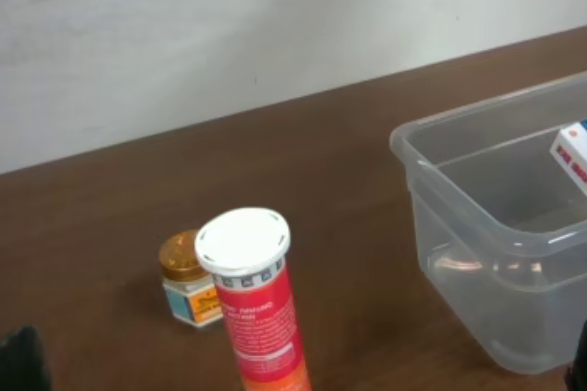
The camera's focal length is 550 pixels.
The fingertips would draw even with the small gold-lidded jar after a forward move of 194 millimetres.
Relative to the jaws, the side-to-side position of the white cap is 23 millimetres left.
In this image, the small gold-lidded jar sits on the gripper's left.
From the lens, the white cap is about 184 millimetres away.
